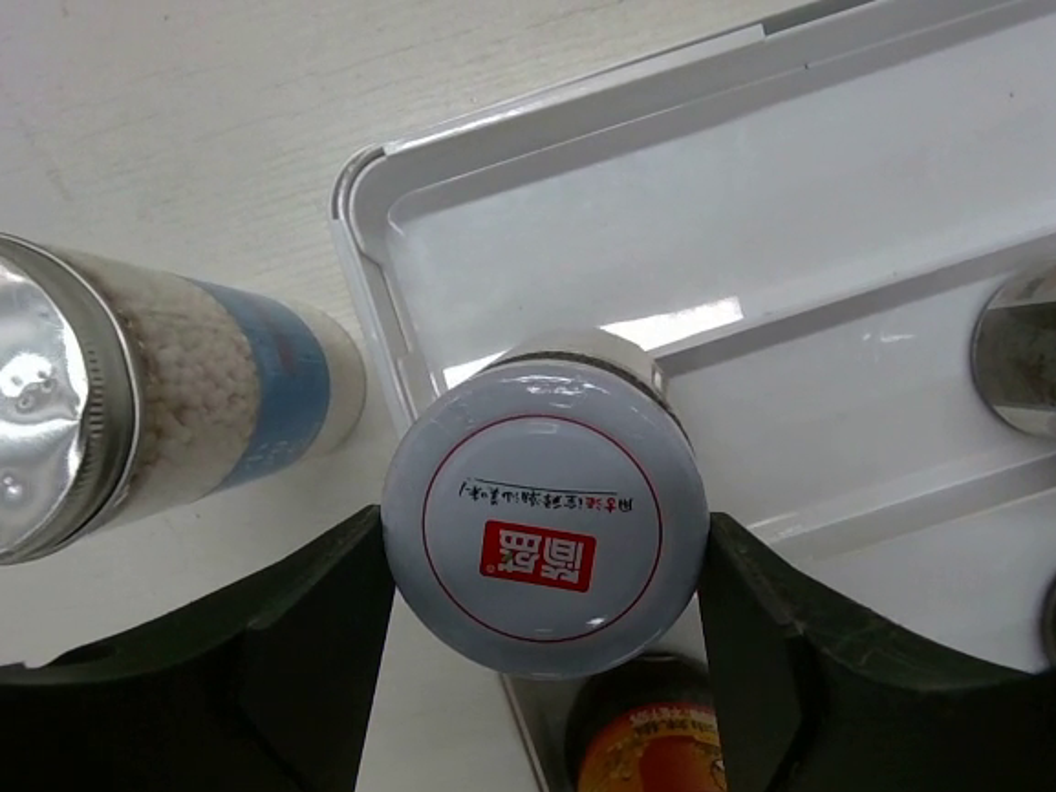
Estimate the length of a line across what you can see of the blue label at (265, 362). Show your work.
Actual size: about 4.9 cm
Endpoints: (258, 297), (278, 470)
Size in pixels = sqrt((278 - 258)^2 + (470 - 297)^2) = 174 px
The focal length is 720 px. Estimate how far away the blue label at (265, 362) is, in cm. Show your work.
Depth = focal length * actual size / size in pixels = 720 * 4.9 / 174 = 20.3 cm
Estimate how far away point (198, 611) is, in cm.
9.1
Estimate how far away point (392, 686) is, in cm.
27.6
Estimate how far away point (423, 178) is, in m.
0.24
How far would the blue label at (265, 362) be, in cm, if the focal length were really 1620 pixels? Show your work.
Depth = focal length * actual size / size in pixels = 1620 * 4.9 / 174 = 45.6 cm
